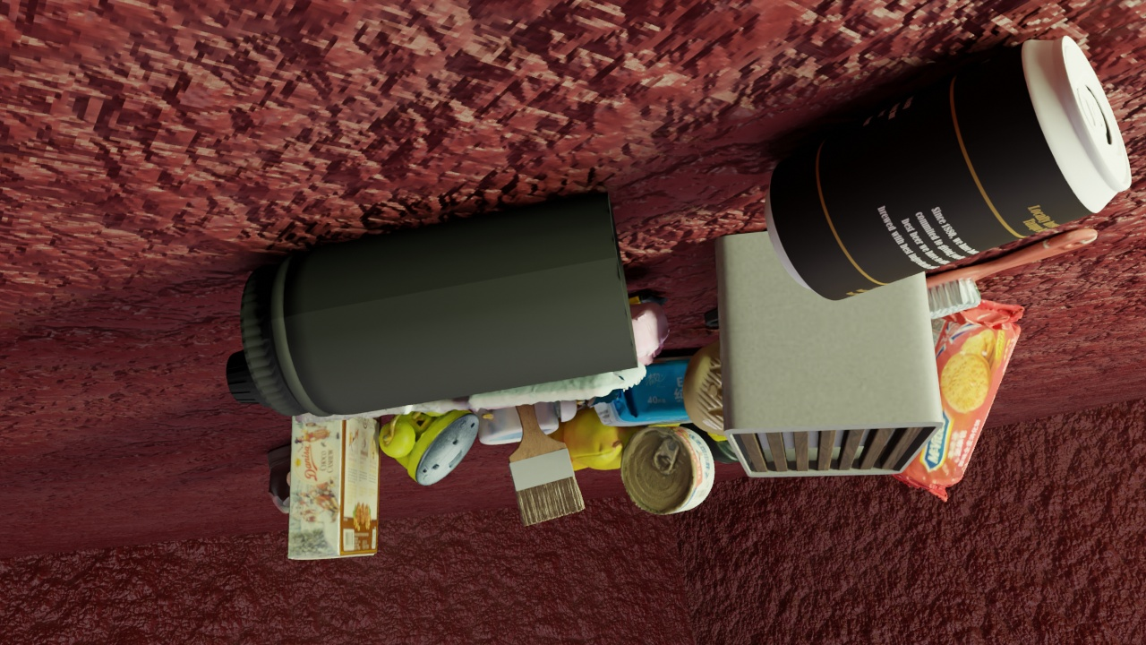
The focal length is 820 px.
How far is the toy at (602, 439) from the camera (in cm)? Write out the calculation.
Edge pixels: (548, 435), (633, 435)
True size ~ 9.6 cm
Size in pixels = 633 - 548 = 85 px
Distance = focal length * true size / size in pixels = 820 * 9.6 / 85 = 92.6 cm
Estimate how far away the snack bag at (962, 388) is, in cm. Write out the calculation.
Edge pixels: (992, 301), (919, 487)
True size ~ 17.1 cm
Size in pixels = sqrt((992 - 919)**2 + (487 - 301)**2) = 200 px
Distance = focal length * true size / size in pixels = 820 * 17.1 / 200 = 70.1 cm
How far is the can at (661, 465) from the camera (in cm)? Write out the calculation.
Edge pixels: (620, 471), (715, 472)
True size ~ 9.3 cm
Size in pixels = sqrt((715 - 620)**2 + (472 - 471)**2) = 95 px
Distance = focal length * true size / size in pixels = 820 * 9.3 / 95 = 80.3 cm
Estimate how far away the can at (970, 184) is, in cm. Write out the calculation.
Edge pixels: (772, 242), (1109, 108)
True size ~ 15.4 cm
Size in pixels = sqrt((1109 - 772)**2 + (242 - 108)**2) = 363 px
Distance = focal length * true size / size in pixels = 820 * 15.4 / 363 = 34.8 cm
